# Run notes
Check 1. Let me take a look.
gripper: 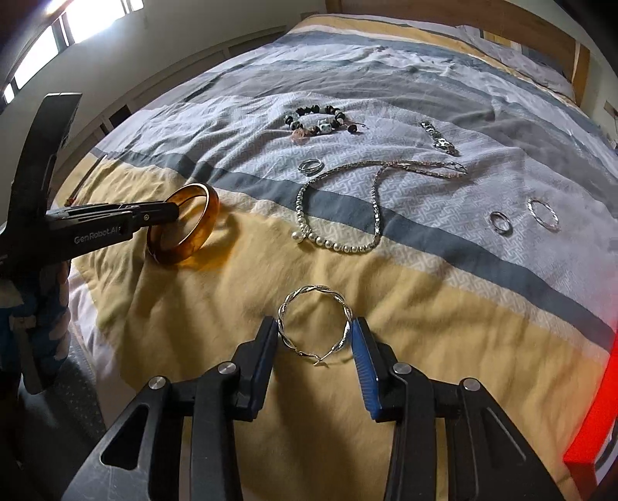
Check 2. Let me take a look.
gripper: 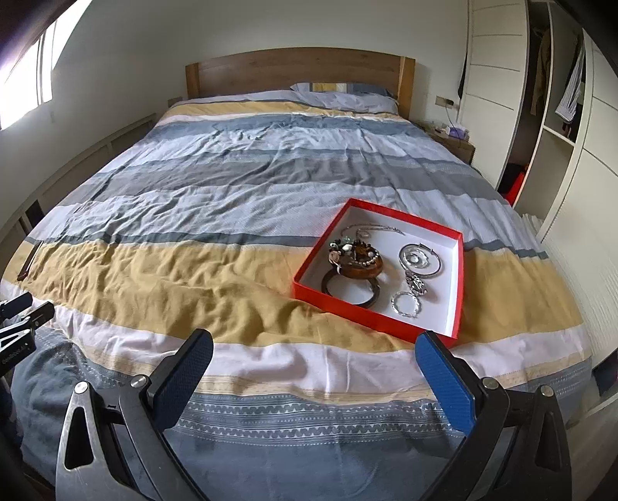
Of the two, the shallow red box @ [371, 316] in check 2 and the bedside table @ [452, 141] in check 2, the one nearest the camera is the shallow red box.
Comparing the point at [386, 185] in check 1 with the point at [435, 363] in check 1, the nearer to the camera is the point at [435, 363] in check 1.
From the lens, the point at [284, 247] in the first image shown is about 0.149 metres away.
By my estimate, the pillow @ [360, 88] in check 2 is 1.360 metres from the camera.
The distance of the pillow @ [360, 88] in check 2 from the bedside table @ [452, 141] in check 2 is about 0.776 metres.
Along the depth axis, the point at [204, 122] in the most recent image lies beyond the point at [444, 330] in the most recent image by 0.811 metres.
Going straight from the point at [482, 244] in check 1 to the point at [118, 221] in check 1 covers 0.243 metres.
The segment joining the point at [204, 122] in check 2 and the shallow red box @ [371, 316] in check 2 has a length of 1.366 metres.
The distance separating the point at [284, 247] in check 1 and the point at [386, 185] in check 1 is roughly 0.088 metres.
